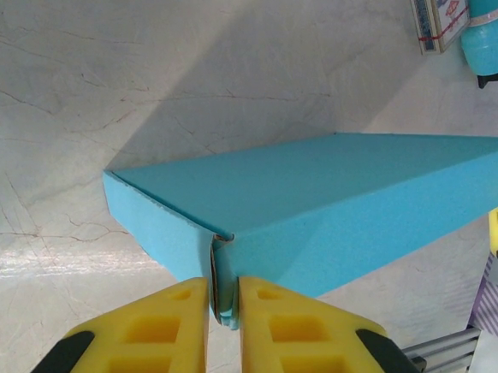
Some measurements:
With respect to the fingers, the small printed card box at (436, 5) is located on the right.
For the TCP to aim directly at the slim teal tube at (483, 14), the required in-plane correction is 243 mm to the right and 66 mm up.
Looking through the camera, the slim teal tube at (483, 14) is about 307 mm away.
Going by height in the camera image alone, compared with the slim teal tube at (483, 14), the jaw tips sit lower.
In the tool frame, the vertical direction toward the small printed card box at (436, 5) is up.
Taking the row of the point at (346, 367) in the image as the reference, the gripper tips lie above it.
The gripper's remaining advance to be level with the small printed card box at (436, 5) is 252 mm.
